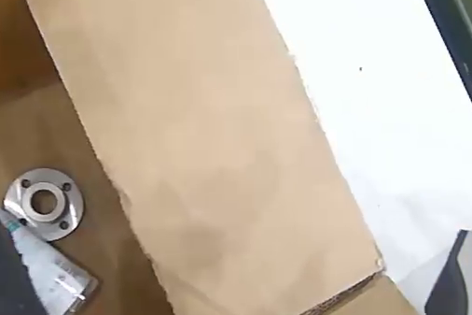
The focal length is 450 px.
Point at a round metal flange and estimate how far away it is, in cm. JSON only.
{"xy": [46, 201], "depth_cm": 34.1}
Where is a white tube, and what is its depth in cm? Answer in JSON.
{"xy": [46, 270], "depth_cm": 31.0}
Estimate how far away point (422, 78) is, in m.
0.50
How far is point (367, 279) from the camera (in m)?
0.25
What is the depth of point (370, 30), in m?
0.48
